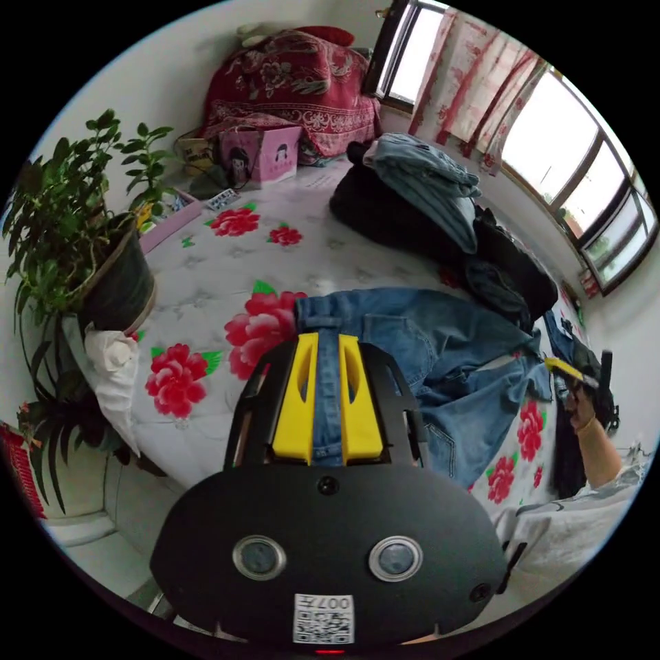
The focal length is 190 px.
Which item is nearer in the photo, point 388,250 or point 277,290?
point 277,290

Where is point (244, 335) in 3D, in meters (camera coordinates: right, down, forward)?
(-0.159, 0.003, 0.324)

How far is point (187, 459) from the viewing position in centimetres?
21.6

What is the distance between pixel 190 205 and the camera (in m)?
0.379

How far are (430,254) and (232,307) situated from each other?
533 millimetres

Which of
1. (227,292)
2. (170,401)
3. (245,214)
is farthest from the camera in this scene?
(245,214)

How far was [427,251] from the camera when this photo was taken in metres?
0.484

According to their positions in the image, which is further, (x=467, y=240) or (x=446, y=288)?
(x=446, y=288)

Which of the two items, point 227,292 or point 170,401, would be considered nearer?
point 170,401

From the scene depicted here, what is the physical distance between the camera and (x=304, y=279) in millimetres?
396

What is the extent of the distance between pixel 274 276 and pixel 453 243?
0.464m

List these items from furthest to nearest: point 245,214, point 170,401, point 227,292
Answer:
point 245,214, point 227,292, point 170,401

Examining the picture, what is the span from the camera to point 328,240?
46.2 cm

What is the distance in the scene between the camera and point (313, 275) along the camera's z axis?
0.405m

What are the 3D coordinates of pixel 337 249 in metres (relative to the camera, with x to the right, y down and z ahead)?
(0.012, -0.211, 0.455)

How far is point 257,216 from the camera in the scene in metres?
0.458

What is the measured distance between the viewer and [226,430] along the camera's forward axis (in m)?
0.254

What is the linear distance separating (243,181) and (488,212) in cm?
79.6

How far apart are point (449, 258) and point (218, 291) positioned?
60.3 centimetres

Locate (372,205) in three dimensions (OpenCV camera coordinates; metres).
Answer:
(0.101, -0.327, 0.422)

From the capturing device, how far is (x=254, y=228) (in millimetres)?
434

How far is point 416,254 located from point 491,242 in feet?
0.727

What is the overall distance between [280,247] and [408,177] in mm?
336
